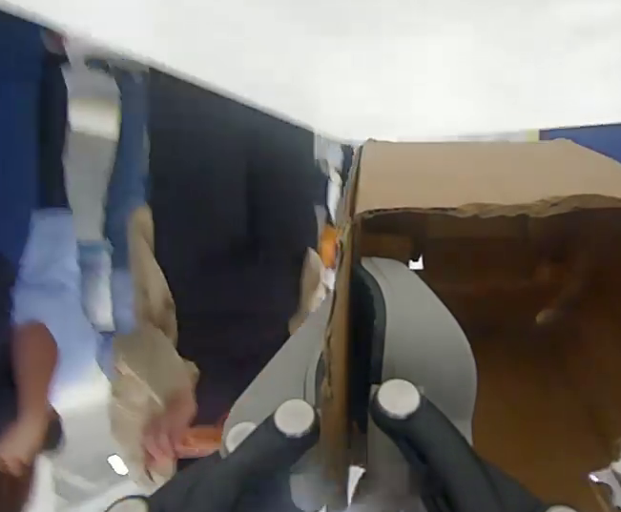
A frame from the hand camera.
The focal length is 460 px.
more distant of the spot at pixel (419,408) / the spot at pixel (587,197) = spot at pixel (587,197)
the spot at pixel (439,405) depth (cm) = 8.9
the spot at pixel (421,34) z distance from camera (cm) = 39.5
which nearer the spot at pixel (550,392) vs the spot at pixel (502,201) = spot at pixel (502,201)
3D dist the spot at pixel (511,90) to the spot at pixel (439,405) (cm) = 52.8
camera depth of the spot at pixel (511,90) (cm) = 52.0
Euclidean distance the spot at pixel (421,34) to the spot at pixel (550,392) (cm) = 33.4
